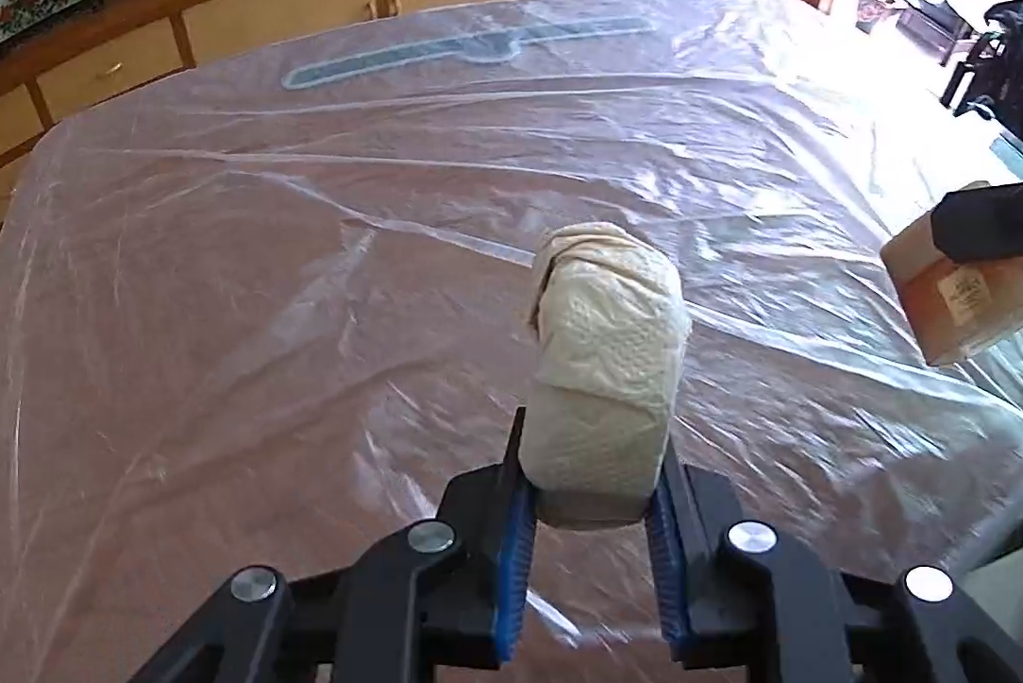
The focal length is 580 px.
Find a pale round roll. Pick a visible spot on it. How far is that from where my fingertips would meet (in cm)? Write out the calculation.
Where the fingertips would meet: at (586, 445), depth ≈ 13.1 cm
Pale round roll: at (606, 312), depth ≈ 9.3 cm
Forward = object depth - fingertip depth = 9.3 - 13.1 = -3.8 cm
Right of the fingertips ≈ 0.3 cm
Down from the fingertips ≈ -3.2 cm
Distance = √(forward² + right² + down²) = √((-3.8)² + 0.3² + (-3.2)²) = 5.0 cm
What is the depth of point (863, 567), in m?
0.171
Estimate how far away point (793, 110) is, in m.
0.351
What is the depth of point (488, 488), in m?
0.092
